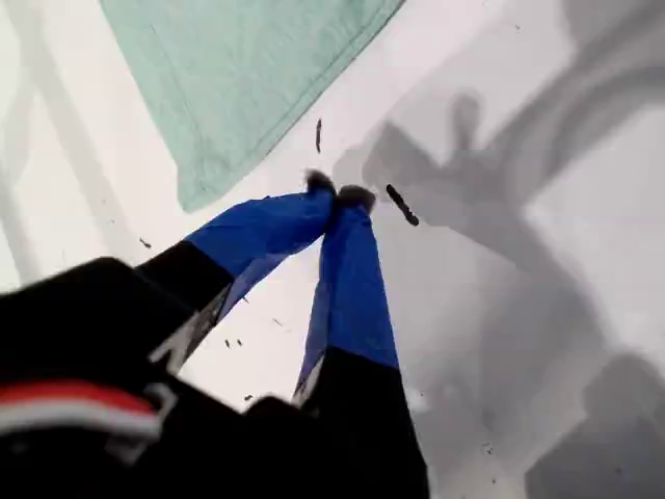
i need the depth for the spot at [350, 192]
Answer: 20.2 cm.
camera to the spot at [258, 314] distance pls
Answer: 25.5 cm.
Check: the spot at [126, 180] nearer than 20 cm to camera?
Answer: No.
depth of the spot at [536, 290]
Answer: 16.5 cm.
